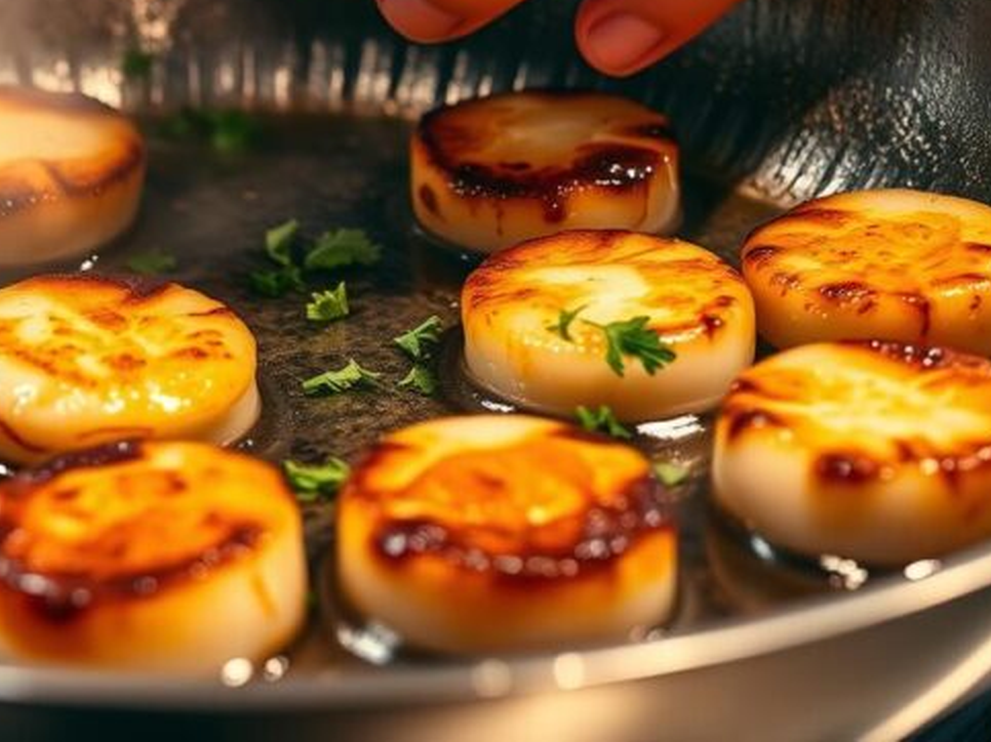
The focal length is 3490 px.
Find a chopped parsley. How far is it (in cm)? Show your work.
Location: (622, 341)
Edge pixels: (557, 320), (674, 359)
Span in pixels = √((674 − 557)² + (359 − 320)²) = 123 px
Physical span ≈ 1.7 cm
Distance from the camera = focal length × physical span / span in pixels = 3490 × 1.7 / 123 = 48.2 cm
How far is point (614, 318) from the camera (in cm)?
50.7
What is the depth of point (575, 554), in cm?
43.8
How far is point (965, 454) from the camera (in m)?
0.458
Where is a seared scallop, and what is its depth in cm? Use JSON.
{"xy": [134, 560], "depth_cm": 43.7}
